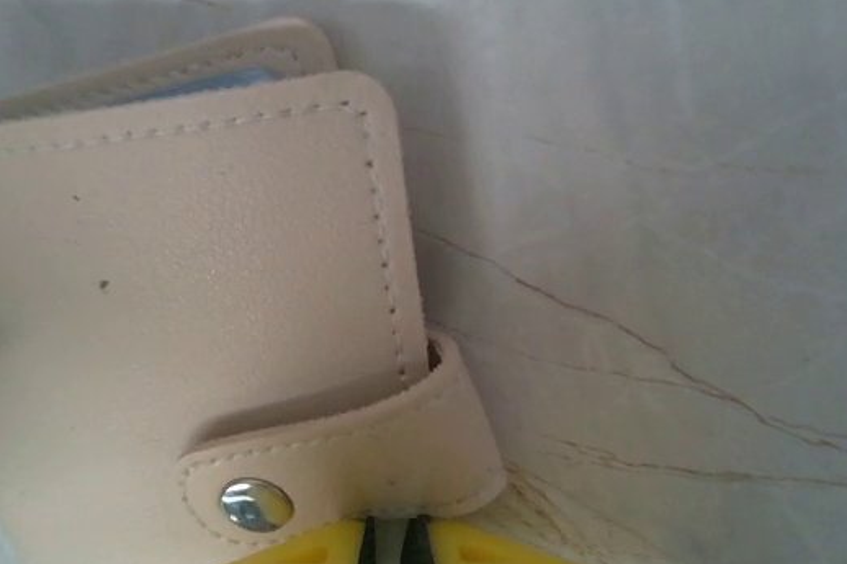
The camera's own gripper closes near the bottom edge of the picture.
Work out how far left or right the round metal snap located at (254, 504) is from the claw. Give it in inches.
left 0.7
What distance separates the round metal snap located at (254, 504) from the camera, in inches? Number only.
3.4
